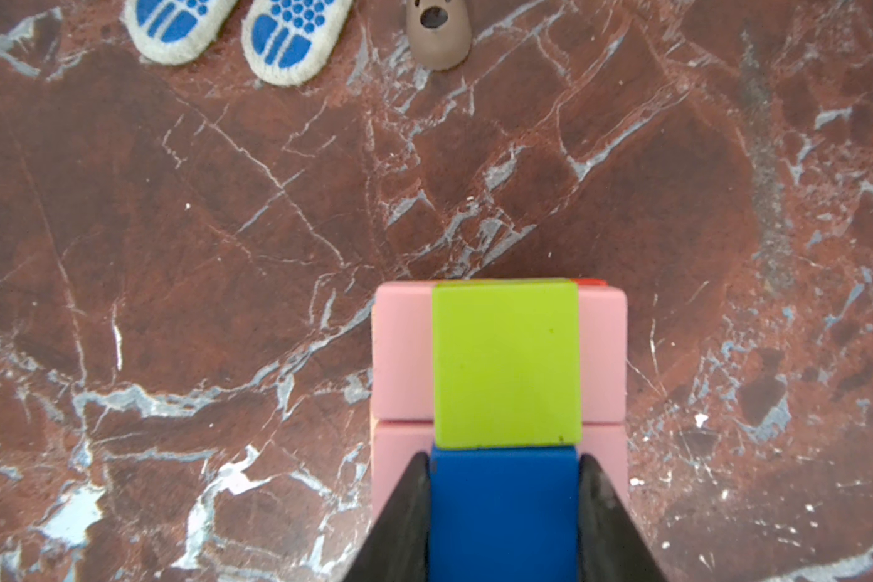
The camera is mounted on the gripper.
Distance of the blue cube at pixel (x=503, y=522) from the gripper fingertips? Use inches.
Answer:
0.5
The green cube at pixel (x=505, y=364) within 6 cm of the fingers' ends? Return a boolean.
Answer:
True
